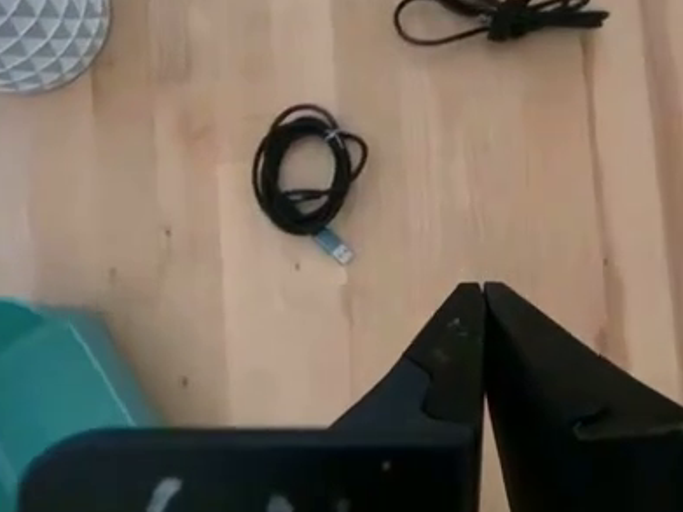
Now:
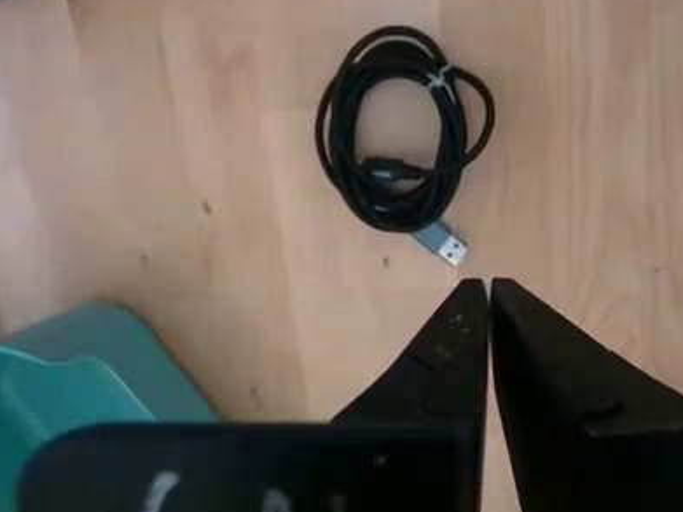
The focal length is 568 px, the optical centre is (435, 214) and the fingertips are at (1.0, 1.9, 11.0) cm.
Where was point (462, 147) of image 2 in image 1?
[348, 171]
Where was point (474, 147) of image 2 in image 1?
[355, 170]
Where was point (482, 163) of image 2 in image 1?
[362, 191]
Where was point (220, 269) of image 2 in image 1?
[170, 276]
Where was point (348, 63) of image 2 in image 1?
[276, 126]
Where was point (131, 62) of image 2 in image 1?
[129, 134]
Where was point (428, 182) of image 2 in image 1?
[325, 202]
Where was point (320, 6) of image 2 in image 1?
[261, 96]
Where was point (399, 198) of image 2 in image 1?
[304, 214]
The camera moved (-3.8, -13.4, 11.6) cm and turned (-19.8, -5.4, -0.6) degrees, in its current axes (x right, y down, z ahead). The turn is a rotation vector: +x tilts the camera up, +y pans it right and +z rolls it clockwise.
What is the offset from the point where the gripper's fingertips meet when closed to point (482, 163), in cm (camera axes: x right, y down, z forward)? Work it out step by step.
Same point in image 1: (362, 191)
Lens distortion: small
Without the rotation = (362, 191) rotated by (19.8, 5.4, 0.6) degrees = (414, -17)
Disparity in y = -17 − 163 = -180 px
Pixels from centre = -17 − 214 = -231 px
Depth = (focal length × move down − pixels from centre × move ahead) ÷ disparity = (568 × (-13.4) − (-231) × 11.6) ÷ (-180) = (-7611.2 − (-2679.6)) ÷ (-180) = -4931.6 ÷ (-180) = 27.4 cm
Right of the camera = (x − centre x) × depth ÷ focal length = (482 − 435) × 27.4 ÷ 568 = 2.3 cm
Down from the camera = (y − centre y) × depth ÷ focal length = (163 − 214) × 27.4 ÷ 568 = -2.5 cm
Offset = (right, down, depth) − fingertips = (2.3, -2.5, 27.4) − (1.0, 1.9, 11.0) = (1.3, -4.4, 16.4) cm
Would the fingertips close on that exact spot? no
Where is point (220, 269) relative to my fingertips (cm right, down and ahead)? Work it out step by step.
Same point in image 1: (170, 276)
Lens distortion: small
Without the rotation = (170, 276) rotated by (19.8, 5.4, 0.6) degrees = (228, 76)
Disparity in y = 76 − 269 = -193 px
Pixels from centre = 76 − 214 = -138 px
Depth = (focal length × move down − pixels from centre × move ahead) ÷ disparity = (568 × (-13.4) − (-138) × 11.6) ÷ (-193) = (-7611.2 − (-1600.8)) ÷ (-193) = -6010.4 ÷ (-193) = 31.1 cm
Right of the camera = (x − centre x) × depth ÷ focal length = (220 − 435) × 31.1 ÷ 568 = -11.8 cm
Down from the camera = (y − centre y) × depth ÷ focal length = (269 − 214) × 31.1 ÷ 568 = 3.0 cm
Offset = (right, down, depth) − fingertips = (-11.8, 3.0, 31.1) − (1.0, 1.9, 11.0) = (-12.8, 1.1, 20.1) cm
Would the fingertips close on that exact spot? no
